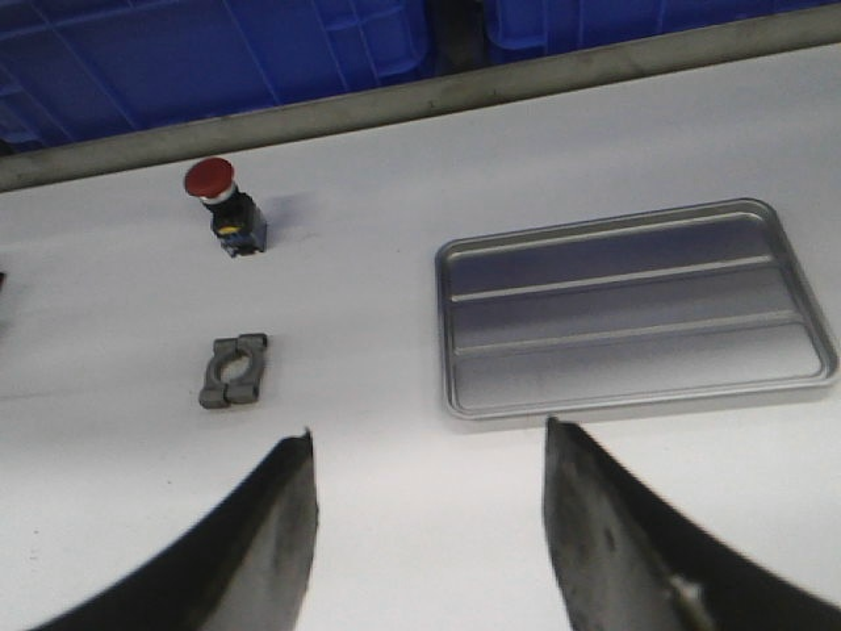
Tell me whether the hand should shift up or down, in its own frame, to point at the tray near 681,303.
Down
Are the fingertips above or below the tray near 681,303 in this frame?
Below
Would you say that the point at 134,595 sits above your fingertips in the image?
No
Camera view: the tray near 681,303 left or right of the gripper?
Right
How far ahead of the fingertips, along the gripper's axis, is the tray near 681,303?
29.8 cm
